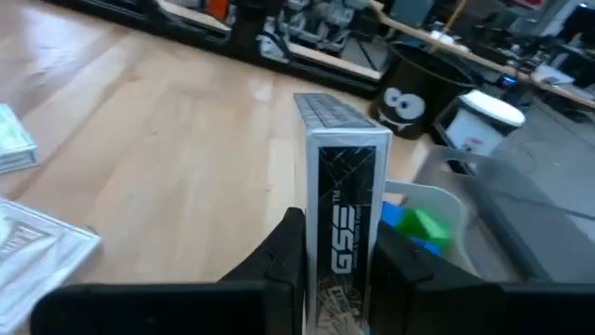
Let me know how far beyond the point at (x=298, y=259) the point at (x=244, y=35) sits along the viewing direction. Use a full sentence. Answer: With the point at (x=298, y=259) set to zero depth, the point at (x=244, y=35) sits at 17.2 in.
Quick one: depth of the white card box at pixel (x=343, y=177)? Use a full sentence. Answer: Relative to the camera, the white card box at pixel (x=343, y=177) sits at a depth of 2.8 in.
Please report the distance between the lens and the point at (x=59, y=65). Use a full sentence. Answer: Seen from the camera, the point at (x=59, y=65) lies at a depth of 13.9 in.
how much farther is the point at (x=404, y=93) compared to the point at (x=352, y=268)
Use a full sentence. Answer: The depth gap between the point at (x=352, y=268) and the farther point at (x=404, y=93) is 15.1 in.
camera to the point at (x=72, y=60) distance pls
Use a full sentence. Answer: The camera is separated from the point at (x=72, y=60) by 14.5 in.
